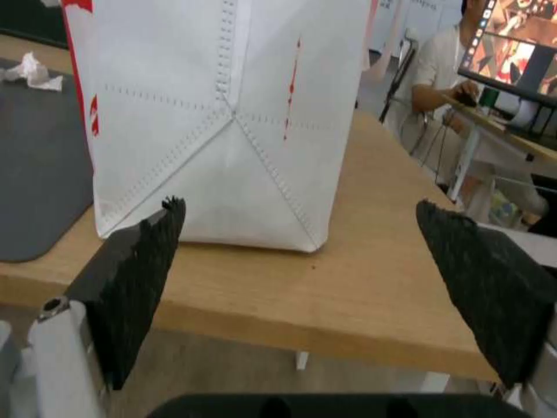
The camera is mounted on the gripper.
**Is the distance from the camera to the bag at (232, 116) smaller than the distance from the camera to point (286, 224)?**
Yes.

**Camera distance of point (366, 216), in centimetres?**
Roughly 36.6 centimetres.

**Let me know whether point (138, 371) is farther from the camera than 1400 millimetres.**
No.

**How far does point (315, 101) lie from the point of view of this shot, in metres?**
Roughly 0.221 metres.

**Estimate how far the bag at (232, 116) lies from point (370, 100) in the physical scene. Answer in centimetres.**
Roughly 305.9 centimetres.

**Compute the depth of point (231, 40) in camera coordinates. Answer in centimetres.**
Roughly 19.9 centimetres.

